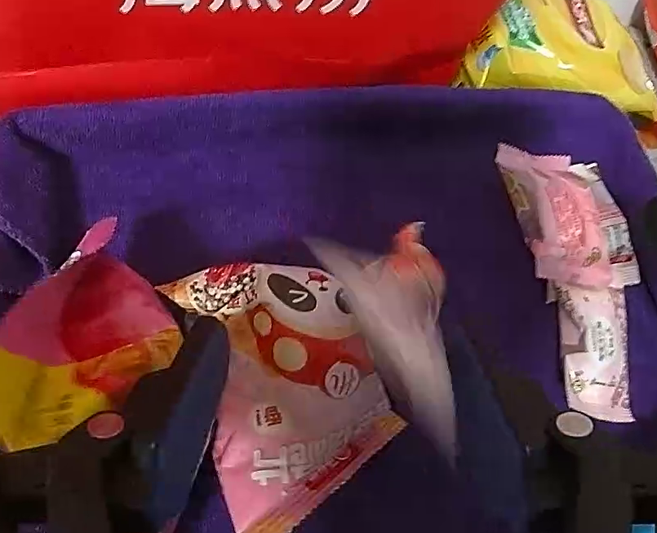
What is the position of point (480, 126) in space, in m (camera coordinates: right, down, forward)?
(0.077, -0.070, 0.239)

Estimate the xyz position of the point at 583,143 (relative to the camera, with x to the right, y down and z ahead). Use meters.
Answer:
(0.146, -0.067, 0.256)

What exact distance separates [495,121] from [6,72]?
230mm

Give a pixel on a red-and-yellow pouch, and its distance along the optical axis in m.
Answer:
[71, 352], 0.114 m

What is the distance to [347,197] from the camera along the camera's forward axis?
0.22 metres

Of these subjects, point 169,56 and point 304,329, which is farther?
point 169,56

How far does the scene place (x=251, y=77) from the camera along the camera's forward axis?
19.7 cm

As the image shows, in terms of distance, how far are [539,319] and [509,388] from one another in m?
0.15

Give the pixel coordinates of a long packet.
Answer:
(406, 319)

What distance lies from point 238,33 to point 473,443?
0.16m

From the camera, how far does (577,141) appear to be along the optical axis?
0.837 feet

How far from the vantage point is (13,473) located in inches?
2.81

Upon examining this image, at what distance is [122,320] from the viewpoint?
0.13m

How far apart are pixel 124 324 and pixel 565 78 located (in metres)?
0.27

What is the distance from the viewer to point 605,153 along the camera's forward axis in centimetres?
25.6

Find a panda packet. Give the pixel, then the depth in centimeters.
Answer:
[299, 368], 14.3 centimeters

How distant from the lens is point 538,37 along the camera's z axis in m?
0.25

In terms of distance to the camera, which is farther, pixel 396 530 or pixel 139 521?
pixel 396 530

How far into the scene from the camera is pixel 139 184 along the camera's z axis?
0.20 metres
